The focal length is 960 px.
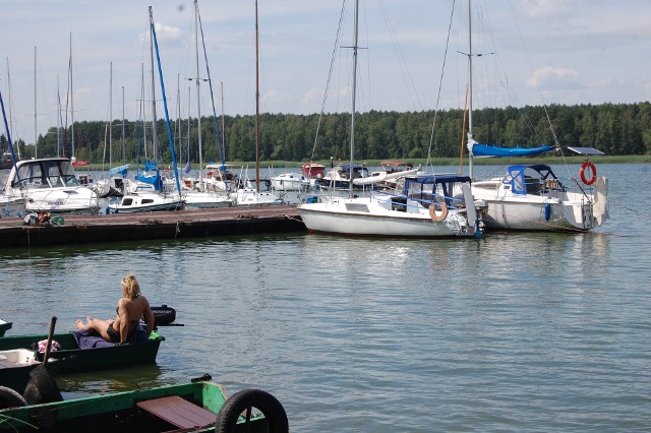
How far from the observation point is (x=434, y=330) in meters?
19.2

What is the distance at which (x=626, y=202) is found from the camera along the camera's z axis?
199 feet

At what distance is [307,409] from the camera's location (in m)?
13.8

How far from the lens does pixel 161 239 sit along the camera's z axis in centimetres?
3775

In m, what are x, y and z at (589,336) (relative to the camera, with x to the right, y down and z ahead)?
(5.07, 2.32, 18.42)

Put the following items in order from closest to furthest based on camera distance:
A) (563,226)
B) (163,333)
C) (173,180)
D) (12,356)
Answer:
(12,356) < (163,333) < (563,226) < (173,180)

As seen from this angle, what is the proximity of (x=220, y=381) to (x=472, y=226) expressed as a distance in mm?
22350

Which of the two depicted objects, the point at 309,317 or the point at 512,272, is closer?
the point at 309,317

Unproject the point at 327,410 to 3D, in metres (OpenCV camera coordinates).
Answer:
(0.02, 2.78, 13.77)

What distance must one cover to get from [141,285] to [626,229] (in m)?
23.7

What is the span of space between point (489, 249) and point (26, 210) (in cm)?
2040

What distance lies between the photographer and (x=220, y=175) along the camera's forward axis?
71.1 meters

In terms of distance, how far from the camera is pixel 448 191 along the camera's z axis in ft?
126

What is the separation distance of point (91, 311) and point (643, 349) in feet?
39.3

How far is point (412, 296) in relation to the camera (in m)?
23.8

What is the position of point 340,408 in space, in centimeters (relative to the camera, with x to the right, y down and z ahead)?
(21, 277, 1384)

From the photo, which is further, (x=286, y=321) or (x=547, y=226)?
(x=547, y=226)

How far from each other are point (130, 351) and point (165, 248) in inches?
797

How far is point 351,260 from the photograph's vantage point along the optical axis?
31.5m

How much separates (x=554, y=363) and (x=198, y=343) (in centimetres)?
657

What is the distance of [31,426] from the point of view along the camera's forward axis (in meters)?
10.5

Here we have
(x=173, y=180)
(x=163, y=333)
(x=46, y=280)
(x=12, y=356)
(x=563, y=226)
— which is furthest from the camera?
(x=173, y=180)
